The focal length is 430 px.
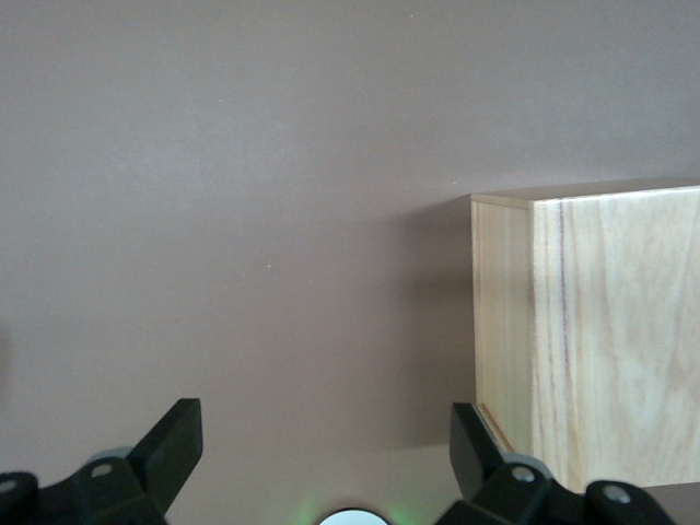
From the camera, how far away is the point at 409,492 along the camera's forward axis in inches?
28.34

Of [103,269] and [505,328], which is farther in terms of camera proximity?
[103,269]

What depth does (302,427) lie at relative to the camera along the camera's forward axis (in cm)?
68.9

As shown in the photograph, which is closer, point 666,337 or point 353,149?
point 666,337

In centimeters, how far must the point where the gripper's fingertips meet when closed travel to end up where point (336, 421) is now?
55.8

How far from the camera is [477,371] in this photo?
67.6cm

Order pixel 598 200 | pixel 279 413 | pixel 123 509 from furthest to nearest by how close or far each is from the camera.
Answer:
pixel 279 413 > pixel 598 200 > pixel 123 509

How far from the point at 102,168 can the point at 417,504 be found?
0.73 m

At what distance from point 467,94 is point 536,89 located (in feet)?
0.32

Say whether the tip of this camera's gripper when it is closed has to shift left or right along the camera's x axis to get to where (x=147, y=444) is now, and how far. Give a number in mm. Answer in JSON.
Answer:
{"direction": "left", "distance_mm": 48}

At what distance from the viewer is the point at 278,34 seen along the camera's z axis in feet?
1.87

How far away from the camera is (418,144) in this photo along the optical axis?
60.6 centimetres

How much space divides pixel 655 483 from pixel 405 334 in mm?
354

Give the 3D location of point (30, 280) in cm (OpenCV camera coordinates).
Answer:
(-48.1, 2.0, 62.5)

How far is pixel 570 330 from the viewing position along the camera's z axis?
1.469 feet

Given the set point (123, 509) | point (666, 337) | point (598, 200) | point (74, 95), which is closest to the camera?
point (123, 509)

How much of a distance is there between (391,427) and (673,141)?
0.61 m

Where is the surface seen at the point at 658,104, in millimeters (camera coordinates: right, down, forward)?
(441, -235, 606)

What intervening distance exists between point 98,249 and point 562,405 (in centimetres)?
65.0

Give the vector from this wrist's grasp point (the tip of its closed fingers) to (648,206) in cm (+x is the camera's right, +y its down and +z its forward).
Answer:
(30.8, -12.4, 26.0)

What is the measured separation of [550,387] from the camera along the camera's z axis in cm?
46.0

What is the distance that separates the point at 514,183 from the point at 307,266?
12.95 inches

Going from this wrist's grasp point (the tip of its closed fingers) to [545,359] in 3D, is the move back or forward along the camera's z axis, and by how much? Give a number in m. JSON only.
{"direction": "forward", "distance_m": 0.288}

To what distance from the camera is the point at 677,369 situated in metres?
0.46

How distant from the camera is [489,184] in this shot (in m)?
0.62

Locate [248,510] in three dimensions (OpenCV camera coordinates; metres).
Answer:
(-0.178, 0.414, 0.716)

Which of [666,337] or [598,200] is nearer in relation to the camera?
[598,200]
